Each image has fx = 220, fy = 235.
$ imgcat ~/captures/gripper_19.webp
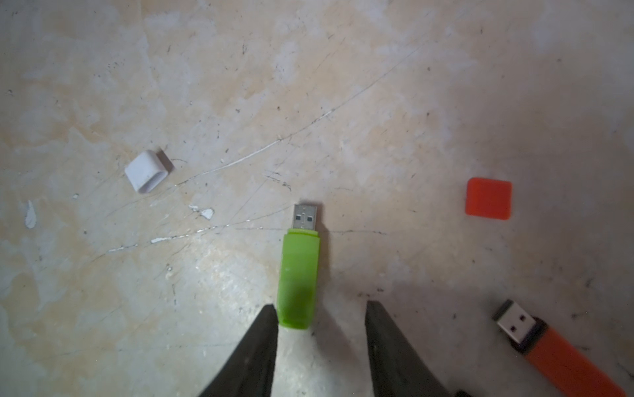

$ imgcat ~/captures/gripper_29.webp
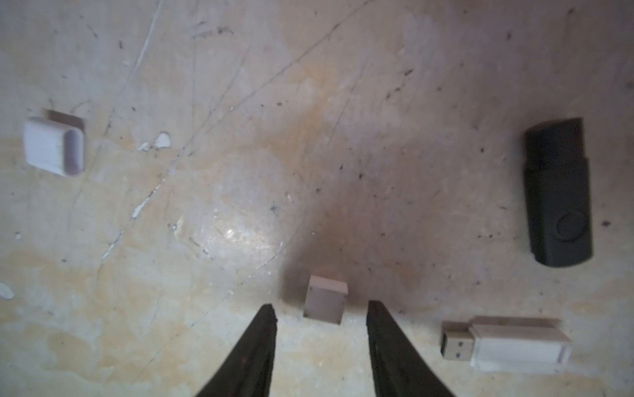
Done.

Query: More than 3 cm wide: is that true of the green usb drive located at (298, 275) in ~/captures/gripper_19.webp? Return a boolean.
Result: false
